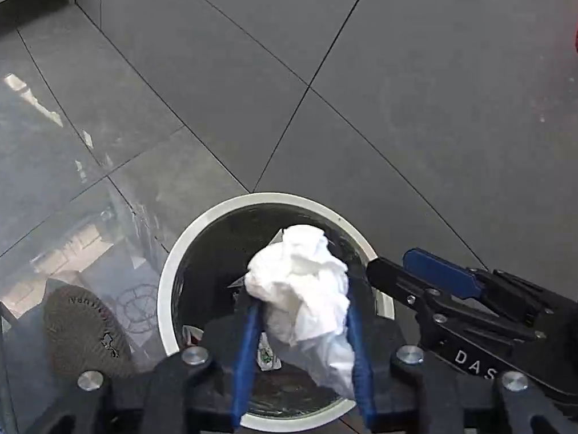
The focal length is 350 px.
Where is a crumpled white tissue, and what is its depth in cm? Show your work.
Position in the image: (301, 286)
Edges: (268, 337), (349, 300)
Apparent size = √((349 - 268)² + (337 - 300)²) = 89 px
True size ≈ 2.6 cm
Distance from the camera = focal length × true size / apparent size = 350 × 2.6 / 89 = 10.2 cm
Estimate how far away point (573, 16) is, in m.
0.185
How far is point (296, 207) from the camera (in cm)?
38.3
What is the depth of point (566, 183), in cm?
26.9
